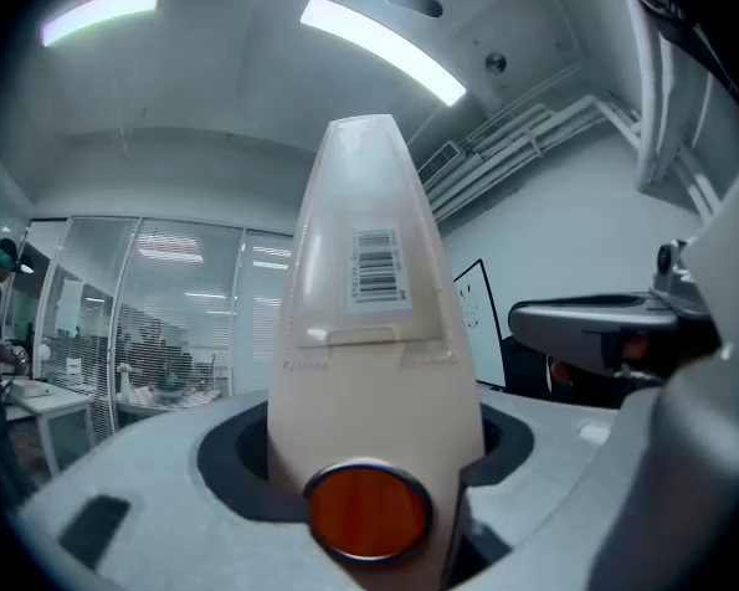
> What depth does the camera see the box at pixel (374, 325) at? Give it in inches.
around 3.2 in
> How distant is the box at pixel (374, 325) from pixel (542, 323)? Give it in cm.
around 12.0 cm
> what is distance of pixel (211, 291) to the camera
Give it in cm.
around 125.8 cm
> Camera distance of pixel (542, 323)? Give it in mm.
around 102 mm
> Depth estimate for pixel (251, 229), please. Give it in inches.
around 60.7 in
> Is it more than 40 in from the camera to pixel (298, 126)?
yep
